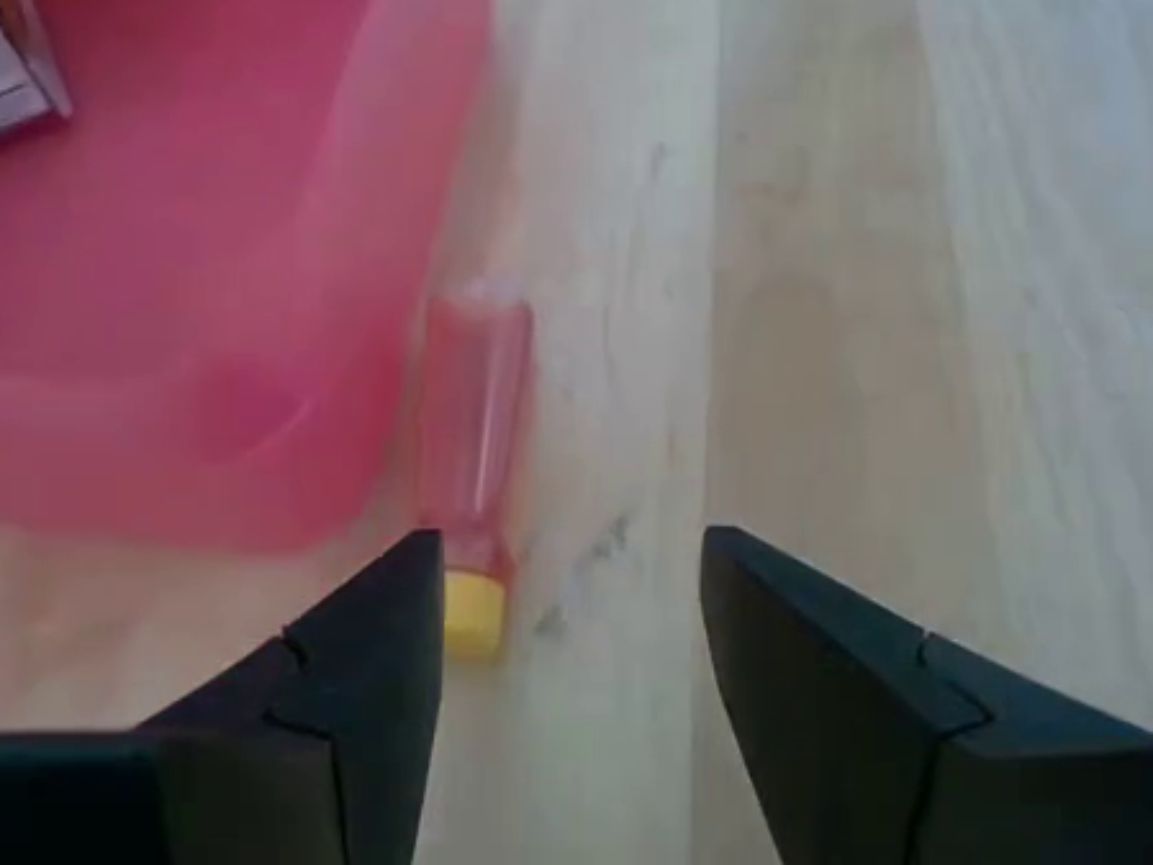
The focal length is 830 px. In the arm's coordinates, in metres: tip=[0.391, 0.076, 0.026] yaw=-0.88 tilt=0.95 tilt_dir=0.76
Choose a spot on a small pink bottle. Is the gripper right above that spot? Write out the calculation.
Small pink bottle: pixel (476, 455)
Where the gripper would land: (573, 638)
Error right in the picture ≈ -0.016 m
Error up in the picture ≈ 0.033 m
Picture right, in the arm's axes = (cos(yaw), sin(yaw)) = (cos(-0.88), sin(-0.88)) = (0.637, -0.771)
Picture up, in the arm's axes = (-sin(yaw), cos(yaw)) = (0.771, 0.637)
Move = error right × picture right + error up × picture up = -0.016 × (0.637, -0.771) + 0.033 × (0.771, 0.637) = (0.015, 0.033) m
New position = tip + move = (0.391, 0.076) + (0.015, 0.033) = (0.406, 0.109) m
Distance to move = √(0.015² + 0.033²) = 0.036 m
Lined up (within 0.02 m)? 0.036 ≥ 0.02, so no
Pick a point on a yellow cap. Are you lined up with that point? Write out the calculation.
Yellow cap: pixel (476, 614)
Where the gripper would land: (573, 638)
Error right in the picture ≈ -0.016 m
Error up in the picture ≈ 0.003 m
Picture right, in the arm's axes = (cos(yaw), sin(yaw)) = (cos(-0.88), sin(-0.88)) = (0.637, -0.771)
Picture up, in the arm's axes = (-sin(yaw), cos(yaw)) = (0.771, 0.637)
Move = error right × picture right + error up × picture up = -0.016 × (0.637, -0.771) + 0.003 × (0.771, 0.637) = (-0.008, 0.014) m
New position = tip + move = (0.391, 0.076) + (-0.008, 0.014) = (0.383, 0.090) m
Distance to move = √((-0.008)² + 0.014²) = 0.016 m
Lined up (within 0.02 m)? 0.016 < 0.02, so yes
